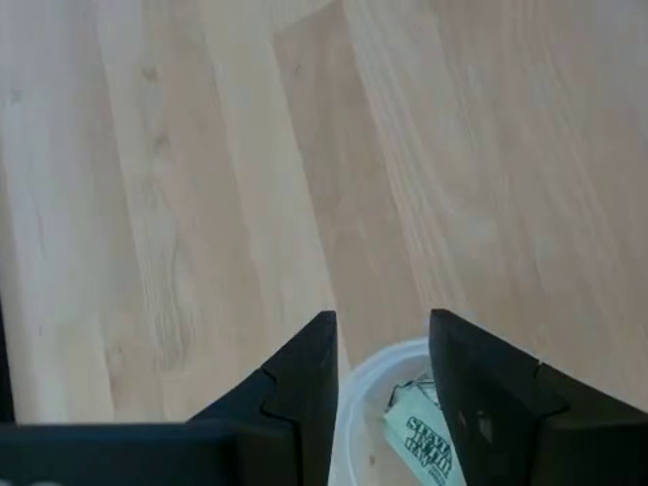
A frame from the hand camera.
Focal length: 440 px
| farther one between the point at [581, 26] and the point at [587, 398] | point at [581, 26] |
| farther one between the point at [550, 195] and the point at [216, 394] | point at [216, 394] |
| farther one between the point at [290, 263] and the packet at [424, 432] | point at [290, 263] |
